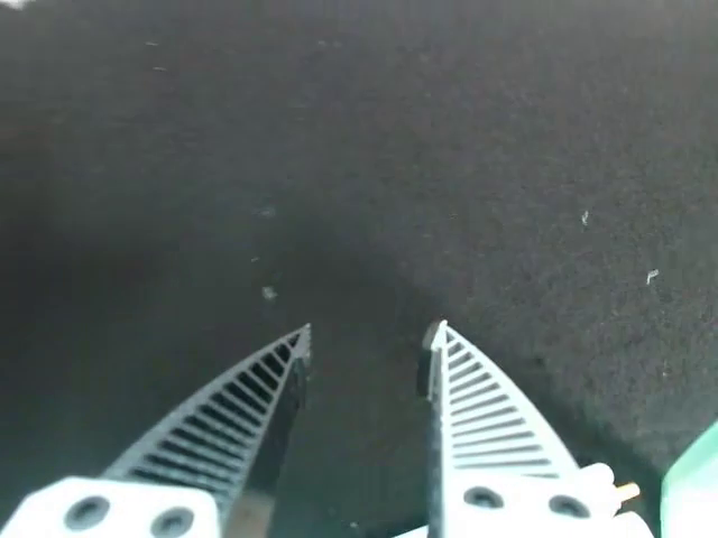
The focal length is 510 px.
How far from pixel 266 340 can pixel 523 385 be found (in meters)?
0.13

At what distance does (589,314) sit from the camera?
25.9 cm

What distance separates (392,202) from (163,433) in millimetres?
191

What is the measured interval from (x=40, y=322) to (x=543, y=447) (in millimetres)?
244

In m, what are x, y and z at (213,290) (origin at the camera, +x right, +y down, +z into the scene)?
(-0.067, 0.014, 0.254)

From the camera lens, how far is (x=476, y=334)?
25.6 centimetres

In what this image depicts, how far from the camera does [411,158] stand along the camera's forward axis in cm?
26.7

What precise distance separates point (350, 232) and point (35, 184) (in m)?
0.16

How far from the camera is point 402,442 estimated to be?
247 mm

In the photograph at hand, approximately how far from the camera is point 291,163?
264mm

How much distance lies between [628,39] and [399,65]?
127mm

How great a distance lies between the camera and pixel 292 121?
0.877 ft

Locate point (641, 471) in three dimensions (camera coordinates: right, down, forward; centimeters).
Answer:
(14.3, 10.2, 24.9)

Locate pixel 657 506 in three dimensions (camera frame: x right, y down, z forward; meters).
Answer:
(0.150, 0.118, 0.247)

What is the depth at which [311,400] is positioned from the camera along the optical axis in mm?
249

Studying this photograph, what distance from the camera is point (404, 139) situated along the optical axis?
268mm

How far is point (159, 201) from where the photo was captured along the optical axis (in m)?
0.26

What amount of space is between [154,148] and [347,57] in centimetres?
11.2
